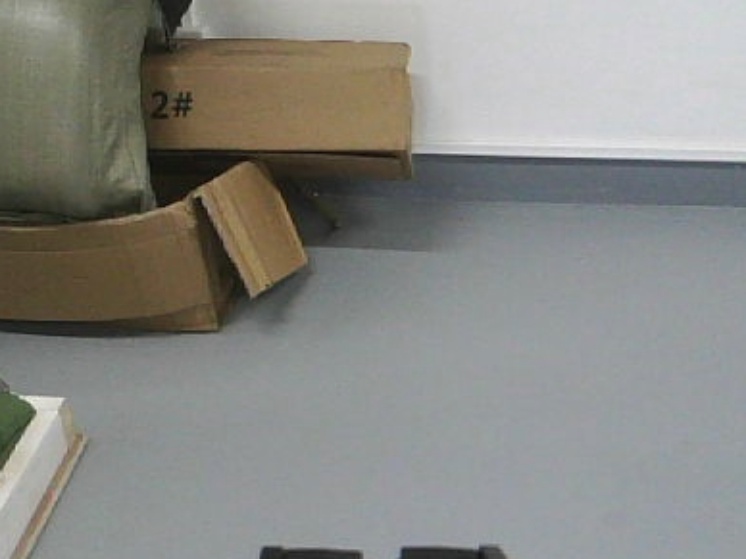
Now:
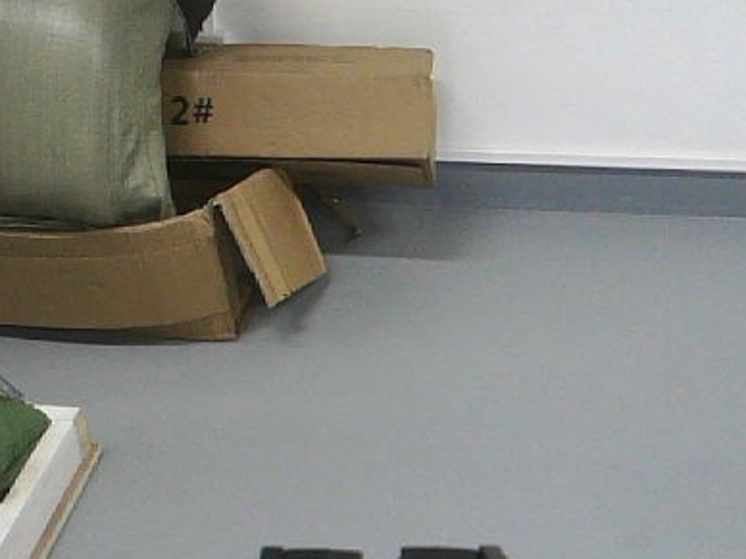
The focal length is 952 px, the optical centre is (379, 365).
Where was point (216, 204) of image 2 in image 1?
[197, 196]
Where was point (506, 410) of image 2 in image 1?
[485, 395]
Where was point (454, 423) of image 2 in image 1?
[434, 409]
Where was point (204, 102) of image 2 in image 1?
[184, 96]
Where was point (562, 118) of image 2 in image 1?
[538, 109]
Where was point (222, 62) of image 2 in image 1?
[200, 56]
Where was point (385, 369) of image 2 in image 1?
[366, 358]
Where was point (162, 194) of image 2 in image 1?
[143, 187]
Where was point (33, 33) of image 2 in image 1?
[13, 28]
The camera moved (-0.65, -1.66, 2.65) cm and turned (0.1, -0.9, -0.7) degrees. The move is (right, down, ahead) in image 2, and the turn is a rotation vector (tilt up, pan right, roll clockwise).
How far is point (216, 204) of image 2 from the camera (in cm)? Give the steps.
In image 1: (197, 196)
Lens distortion: small
With the camera's turn undone = (197, 196) rotated by (-0.1, 0.9, 0.7) degrees = (215, 196)
Shift in y = 196 − 204 = -8 px, too small to triangulate
Depth by eye ≈ 161.9 cm
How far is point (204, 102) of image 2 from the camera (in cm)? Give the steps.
In image 1: (184, 96)
Lens distortion: small
With the camera's turn undone = (184, 96) rotated by (-0.1, 0.9, 0.7) degrees = (203, 96)
Shift in y = 96 − 102 = -6 px, too small to triangulate
Depth by eye ≈ 177.9 cm
